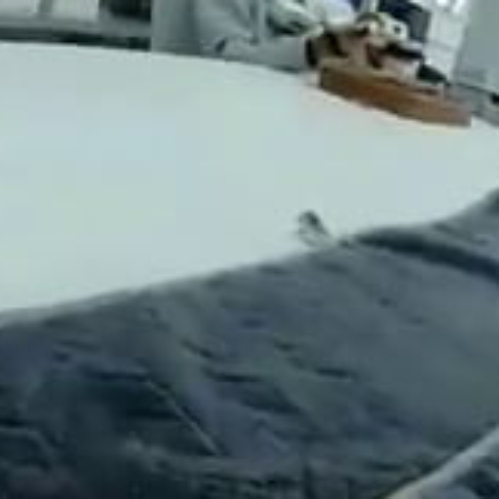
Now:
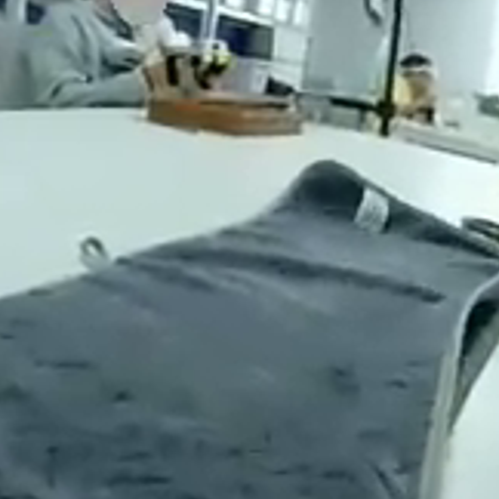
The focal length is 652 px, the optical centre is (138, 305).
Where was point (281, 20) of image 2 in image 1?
[441, 5]
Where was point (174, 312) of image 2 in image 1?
[418, 321]
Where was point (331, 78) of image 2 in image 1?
[483, 71]
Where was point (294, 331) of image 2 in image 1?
out of view
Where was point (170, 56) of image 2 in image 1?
[343, 25]
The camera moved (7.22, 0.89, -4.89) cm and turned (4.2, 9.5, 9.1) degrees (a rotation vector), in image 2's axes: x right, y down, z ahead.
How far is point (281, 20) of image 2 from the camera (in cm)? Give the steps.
Same point in image 1: (441, 5)
Lens distortion: too large to triangulate
Depth ≈ 450.2 cm
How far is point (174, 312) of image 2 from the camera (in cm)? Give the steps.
Same point in image 1: (418, 321)
Lens distortion: too large to triangulate
Depth ≈ 38.6 cm
